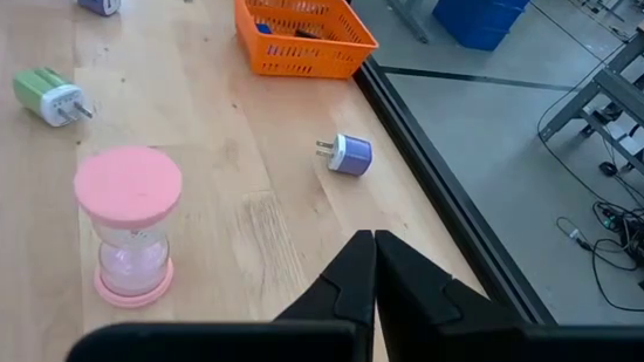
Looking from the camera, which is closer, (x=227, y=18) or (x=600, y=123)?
(x=227, y=18)

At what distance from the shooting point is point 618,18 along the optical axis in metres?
4.215

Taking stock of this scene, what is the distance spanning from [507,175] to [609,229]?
638 millimetres

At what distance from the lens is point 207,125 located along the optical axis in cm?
35.0

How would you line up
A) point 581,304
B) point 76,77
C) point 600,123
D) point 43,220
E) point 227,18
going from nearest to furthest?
point 43,220
point 76,77
point 227,18
point 581,304
point 600,123

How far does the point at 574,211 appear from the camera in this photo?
1986 mm

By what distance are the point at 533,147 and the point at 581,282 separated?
944mm

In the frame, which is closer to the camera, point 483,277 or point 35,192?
point 35,192

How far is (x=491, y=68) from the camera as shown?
286.7 cm

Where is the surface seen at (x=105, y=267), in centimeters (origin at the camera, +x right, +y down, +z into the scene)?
(-12.1, 4.9, 21.7)

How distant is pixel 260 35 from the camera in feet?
1.248

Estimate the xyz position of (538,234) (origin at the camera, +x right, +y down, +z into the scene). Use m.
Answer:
(1.019, 0.254, 1.754)

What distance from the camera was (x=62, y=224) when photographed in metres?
0.250

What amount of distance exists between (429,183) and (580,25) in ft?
16.475

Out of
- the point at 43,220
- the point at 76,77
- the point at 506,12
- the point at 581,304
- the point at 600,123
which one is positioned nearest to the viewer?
the point at 43,220

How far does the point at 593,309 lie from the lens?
5.085ft

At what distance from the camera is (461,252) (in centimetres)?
35.4

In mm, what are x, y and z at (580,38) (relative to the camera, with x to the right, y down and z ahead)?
(2691, -1488, 3855)

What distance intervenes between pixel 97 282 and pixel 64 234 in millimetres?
41

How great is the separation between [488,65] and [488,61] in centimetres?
5.5

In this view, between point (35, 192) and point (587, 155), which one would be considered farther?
point (587, 155)

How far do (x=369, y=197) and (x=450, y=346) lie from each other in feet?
1.019

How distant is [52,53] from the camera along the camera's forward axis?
342 mm
